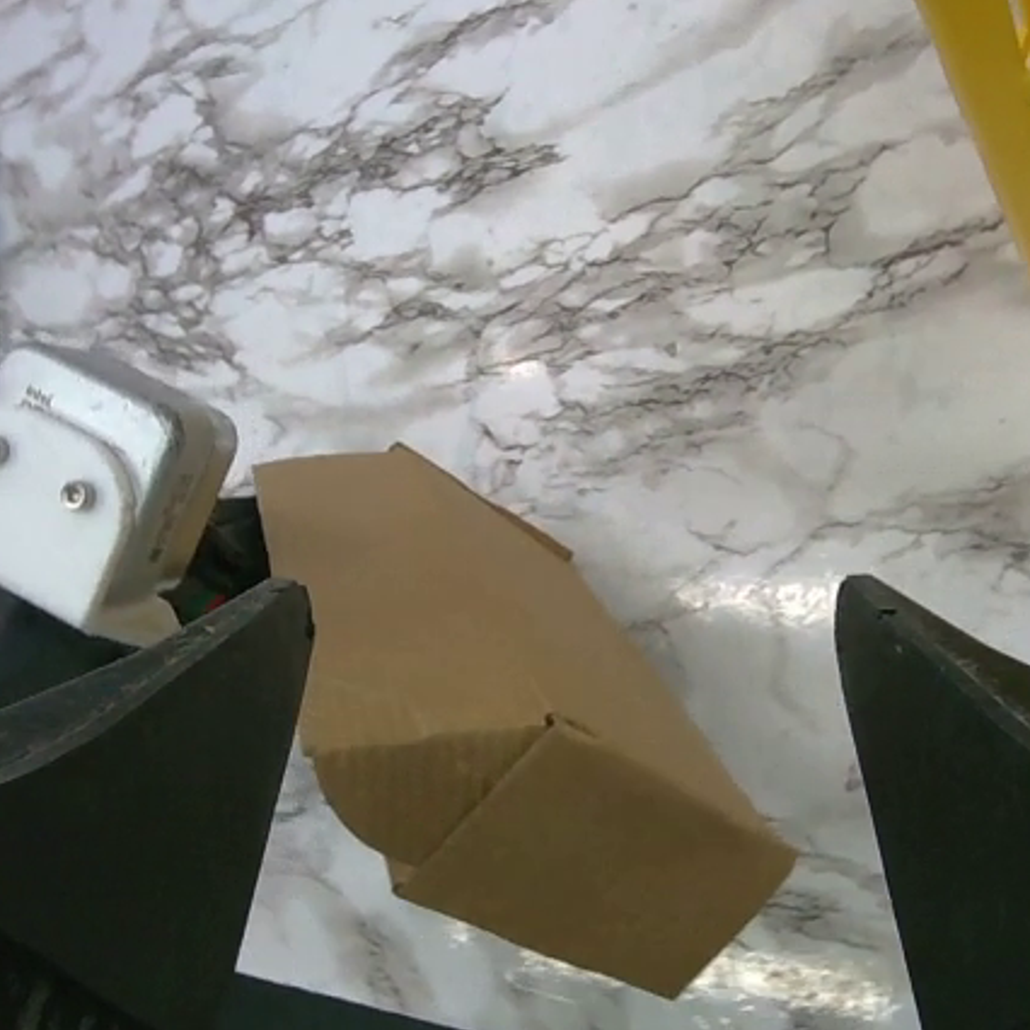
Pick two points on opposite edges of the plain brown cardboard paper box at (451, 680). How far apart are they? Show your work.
Real size ~ 20.1 cm
Edge pixels: (288, 461), (681, 989)
Size in the image = sqrt((681 - 288)**2 + (989 - 461)**2) = 658 px
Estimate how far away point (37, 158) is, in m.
0.632
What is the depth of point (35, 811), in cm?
7.9
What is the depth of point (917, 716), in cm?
11.2
